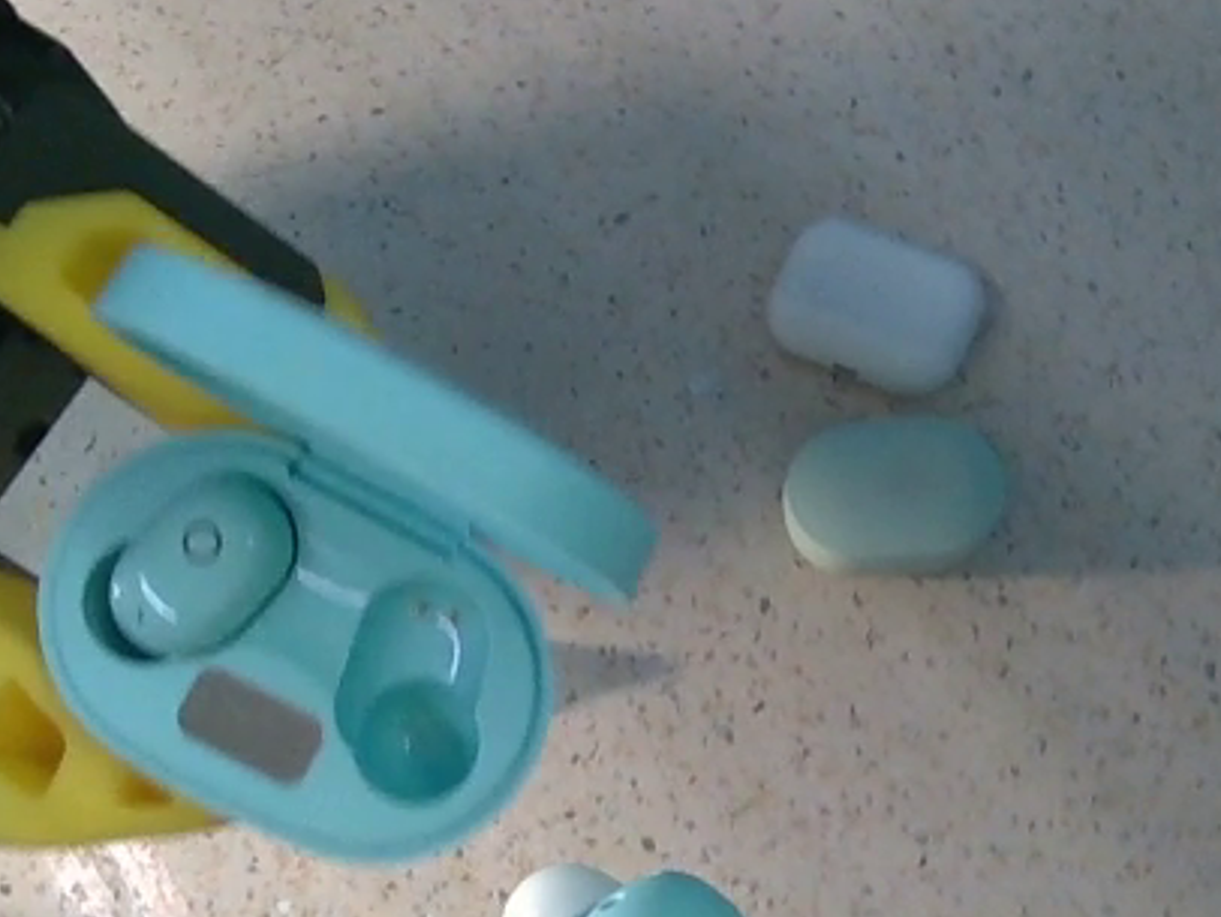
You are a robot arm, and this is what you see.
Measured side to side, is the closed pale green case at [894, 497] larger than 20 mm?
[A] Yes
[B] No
[A] Yes
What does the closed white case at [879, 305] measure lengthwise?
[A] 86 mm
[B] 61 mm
[B] 61 mm
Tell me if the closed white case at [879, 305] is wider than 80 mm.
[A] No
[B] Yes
[A] No
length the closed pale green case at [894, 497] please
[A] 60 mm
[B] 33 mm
[A] 60 mm
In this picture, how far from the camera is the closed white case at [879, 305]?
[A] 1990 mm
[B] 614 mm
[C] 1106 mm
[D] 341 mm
[D] 341 mm
